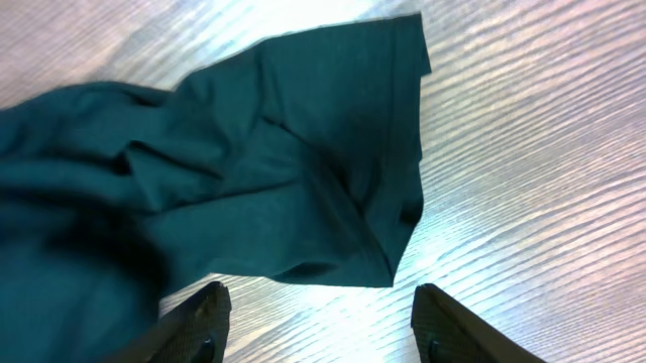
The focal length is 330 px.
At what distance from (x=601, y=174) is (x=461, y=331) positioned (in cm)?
28.2

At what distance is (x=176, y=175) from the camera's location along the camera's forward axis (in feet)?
0.91

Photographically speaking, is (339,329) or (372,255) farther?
(339,329)

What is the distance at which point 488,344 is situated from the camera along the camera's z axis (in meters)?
0.06

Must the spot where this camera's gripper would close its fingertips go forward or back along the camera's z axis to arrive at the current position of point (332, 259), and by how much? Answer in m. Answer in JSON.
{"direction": "forward", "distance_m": 0.186}

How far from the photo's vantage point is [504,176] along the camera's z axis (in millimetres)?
267

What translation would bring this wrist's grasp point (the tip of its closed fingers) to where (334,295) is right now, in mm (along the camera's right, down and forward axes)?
(14, 75, 216)

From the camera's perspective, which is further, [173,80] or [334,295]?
[334,295]

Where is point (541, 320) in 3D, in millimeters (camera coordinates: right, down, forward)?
(208, 132, 305)

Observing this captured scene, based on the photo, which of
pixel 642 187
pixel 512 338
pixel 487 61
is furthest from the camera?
pixel 512 338

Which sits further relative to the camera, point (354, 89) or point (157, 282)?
point (157, 282)

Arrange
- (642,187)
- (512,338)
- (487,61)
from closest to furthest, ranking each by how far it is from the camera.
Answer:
(487,61)
(642,187)
(512,338)

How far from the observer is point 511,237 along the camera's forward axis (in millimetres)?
282

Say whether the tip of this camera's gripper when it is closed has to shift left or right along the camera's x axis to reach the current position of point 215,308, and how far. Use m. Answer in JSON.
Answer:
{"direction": "left", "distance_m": 0.027}

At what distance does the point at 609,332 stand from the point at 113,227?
465mm

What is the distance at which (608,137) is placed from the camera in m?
0.25

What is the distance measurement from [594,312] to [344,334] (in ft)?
0.76

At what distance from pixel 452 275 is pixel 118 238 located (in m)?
0.30

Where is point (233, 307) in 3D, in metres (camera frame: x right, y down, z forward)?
(-0.085, 0.125, 0.321)

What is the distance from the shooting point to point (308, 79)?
0.825 ft

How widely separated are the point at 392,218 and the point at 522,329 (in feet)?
0.57

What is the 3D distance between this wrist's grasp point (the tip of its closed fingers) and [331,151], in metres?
0.18

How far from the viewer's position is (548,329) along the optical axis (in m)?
0.31

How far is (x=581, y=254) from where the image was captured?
283mm

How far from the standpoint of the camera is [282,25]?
24.3 centimetres

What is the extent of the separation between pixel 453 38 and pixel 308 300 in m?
0.26

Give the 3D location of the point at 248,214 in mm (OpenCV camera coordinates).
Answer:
(-61, 29, 281)
